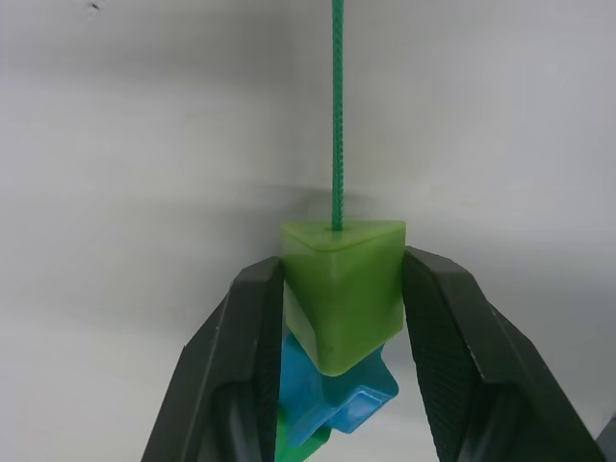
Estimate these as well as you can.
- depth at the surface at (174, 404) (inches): 2.3
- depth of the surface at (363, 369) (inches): 4.0
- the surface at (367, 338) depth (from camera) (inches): 3.6
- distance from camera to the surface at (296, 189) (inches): 4.1
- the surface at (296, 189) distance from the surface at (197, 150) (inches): 1.2
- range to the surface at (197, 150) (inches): 4.1
